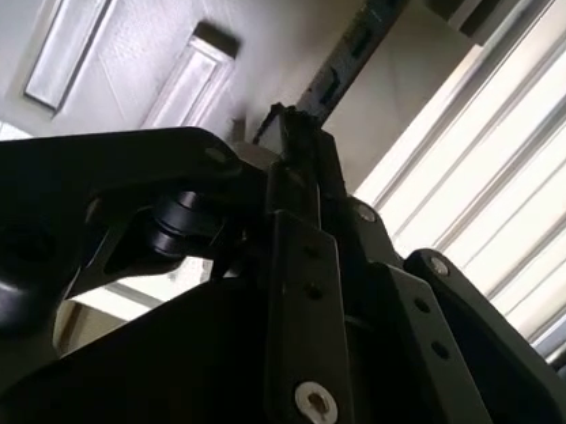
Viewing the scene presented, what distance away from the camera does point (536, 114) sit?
216 mm

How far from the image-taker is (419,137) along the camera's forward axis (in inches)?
8.70

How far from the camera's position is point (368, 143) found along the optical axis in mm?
212

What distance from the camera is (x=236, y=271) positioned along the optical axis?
111 mm

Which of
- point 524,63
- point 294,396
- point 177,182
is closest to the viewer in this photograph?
point 294,396

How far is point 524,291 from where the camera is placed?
26.9 cm

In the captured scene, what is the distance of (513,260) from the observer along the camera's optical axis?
258 millimetres

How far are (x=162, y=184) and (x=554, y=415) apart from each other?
0.074 meters

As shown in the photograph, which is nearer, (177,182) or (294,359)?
(294,359)

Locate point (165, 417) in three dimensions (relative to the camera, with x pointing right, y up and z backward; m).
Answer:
(-0.014, -0.024, -0.065)

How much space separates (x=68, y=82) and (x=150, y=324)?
0.143 m

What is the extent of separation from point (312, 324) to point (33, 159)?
50 millimetres

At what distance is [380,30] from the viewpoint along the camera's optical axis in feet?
0.477

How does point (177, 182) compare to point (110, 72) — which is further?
point (110, 72)

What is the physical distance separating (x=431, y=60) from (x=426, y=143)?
0.039 metres

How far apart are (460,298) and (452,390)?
1.31 inches

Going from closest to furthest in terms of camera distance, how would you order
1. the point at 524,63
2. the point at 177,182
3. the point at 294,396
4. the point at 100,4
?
the point at 294,396
the point at 177,182
the point at 100,4
the point at 524,63

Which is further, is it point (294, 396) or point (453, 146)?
point (453, 146)

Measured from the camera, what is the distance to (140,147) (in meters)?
0.099

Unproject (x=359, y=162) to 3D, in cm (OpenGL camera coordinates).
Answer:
(3.1, 2.0, -21.7)

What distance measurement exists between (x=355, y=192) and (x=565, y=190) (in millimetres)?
93

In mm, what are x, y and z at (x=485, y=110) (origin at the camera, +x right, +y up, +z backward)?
(82, 41, -215)

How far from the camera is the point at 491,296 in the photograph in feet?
0.887
